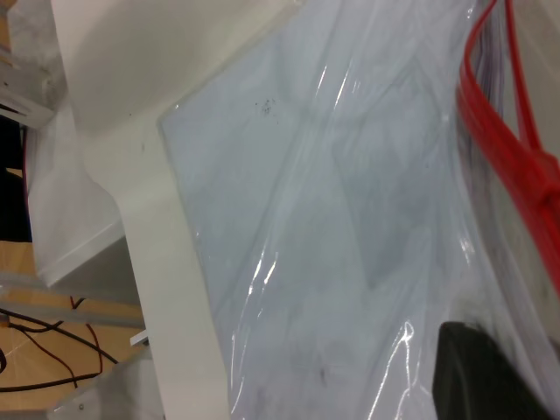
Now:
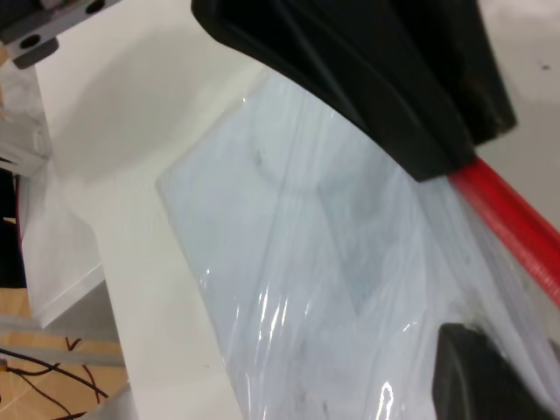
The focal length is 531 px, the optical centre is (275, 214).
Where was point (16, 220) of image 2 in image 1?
[22, 174]
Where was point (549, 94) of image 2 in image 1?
out of view
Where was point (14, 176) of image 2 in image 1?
[21, 127]
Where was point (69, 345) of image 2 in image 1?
[73, 303]
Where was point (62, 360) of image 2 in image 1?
[65, 318]
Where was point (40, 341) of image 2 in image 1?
[44, 299]
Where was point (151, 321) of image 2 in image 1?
[181, 310]
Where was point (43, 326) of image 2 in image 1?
[48, 285]
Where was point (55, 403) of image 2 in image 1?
[56, 360]
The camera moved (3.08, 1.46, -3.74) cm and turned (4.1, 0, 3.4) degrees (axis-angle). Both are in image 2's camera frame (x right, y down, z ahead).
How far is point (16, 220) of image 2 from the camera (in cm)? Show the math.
Same point in image 1: (22, 174)
Lens distortion: small
Corrected for the turn = (22, 174) rotated by (-4.1, 0, -3.4) degrees = (22, 227)
Parallax in y = 227 - 220 = 7 px, too small to triangulate
Estimated depth: about 118.9 cm
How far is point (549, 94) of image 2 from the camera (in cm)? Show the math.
Same point in image 1: out of view, so can't triangulate
Estimated depth: about 25.4 cm
